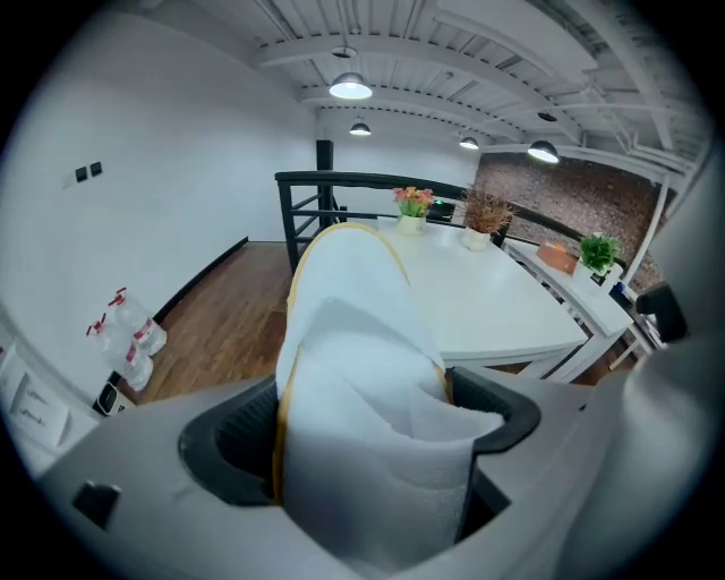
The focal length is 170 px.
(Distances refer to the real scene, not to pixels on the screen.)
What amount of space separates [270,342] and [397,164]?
6.319m

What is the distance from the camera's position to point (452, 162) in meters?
4.923

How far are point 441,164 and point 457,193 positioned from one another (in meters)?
6.033

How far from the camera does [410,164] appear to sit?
16.463 ft

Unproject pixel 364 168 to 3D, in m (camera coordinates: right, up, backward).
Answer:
(-0.026, 4.124, -5.090)

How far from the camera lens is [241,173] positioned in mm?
2004

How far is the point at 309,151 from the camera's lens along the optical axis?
410.6 centimetres

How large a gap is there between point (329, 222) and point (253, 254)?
4.050 feet

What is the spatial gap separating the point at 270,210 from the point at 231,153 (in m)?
1.363

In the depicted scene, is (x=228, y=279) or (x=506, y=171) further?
(x=506, y=171)

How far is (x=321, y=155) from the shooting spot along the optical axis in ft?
5.453

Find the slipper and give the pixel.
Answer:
[363,374]

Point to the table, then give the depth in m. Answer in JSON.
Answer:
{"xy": [499, 300], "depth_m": 0.396}

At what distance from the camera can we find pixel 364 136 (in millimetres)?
4479

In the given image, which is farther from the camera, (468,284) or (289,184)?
(289,184)

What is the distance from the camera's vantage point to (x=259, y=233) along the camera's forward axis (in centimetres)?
279.6

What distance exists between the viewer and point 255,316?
4.321 ft

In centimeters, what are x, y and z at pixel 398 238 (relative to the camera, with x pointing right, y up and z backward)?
(13.3, 20.6, -66.4)

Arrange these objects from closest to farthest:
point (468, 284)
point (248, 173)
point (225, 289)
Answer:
1. point (468, 284)
2. point (225, 289)
3. point (248, 173)
